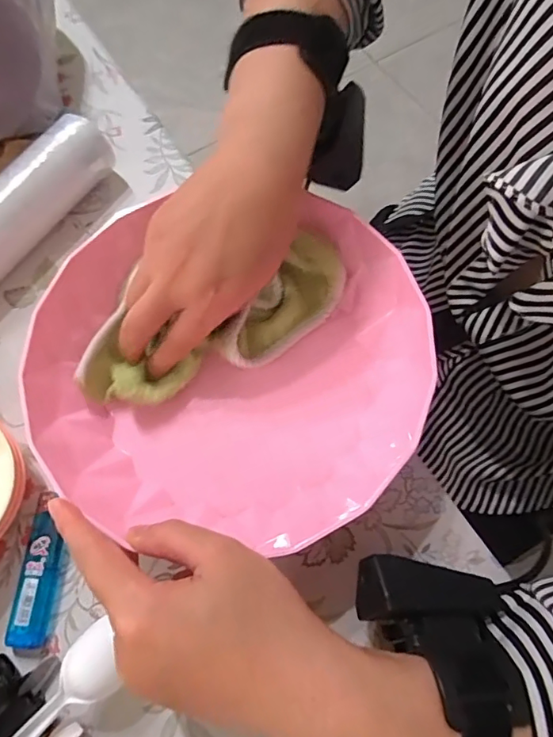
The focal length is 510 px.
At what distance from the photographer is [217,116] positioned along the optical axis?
143.1 cm

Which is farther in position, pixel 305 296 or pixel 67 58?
pixel 67 58

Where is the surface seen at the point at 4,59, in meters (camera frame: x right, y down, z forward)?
(-0.209, -0.237, 0.389)

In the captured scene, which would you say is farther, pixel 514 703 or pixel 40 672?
pixel 40 672

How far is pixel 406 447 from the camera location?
0.905ft

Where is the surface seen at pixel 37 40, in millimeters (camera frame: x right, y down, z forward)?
(-192, -264, 408)

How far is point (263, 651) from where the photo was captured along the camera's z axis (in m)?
0.202

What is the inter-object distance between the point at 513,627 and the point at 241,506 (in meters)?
0.158

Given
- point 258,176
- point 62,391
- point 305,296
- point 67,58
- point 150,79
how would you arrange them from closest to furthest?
point 258,176 < point 62,391 < point 305,296 < point 67,58 < point 150,79

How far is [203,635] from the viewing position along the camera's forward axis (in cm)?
20.5

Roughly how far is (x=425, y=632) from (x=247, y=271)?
0.206m

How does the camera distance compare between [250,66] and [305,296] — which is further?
[305,296]

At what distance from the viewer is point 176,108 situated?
1455 millimetres

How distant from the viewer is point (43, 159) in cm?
37.6

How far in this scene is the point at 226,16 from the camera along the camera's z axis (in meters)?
1.666

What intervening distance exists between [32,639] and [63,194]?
1.008ft

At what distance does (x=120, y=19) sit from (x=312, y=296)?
189.3 centimetres

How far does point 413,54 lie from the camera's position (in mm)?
1152

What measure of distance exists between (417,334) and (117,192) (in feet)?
0.908

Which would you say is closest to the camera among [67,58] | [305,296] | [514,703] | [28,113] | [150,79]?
[514,703]

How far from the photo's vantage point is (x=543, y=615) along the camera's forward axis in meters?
0.247

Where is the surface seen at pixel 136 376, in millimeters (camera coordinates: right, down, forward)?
(-92, 5, 333)

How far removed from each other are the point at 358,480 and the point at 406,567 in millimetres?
54
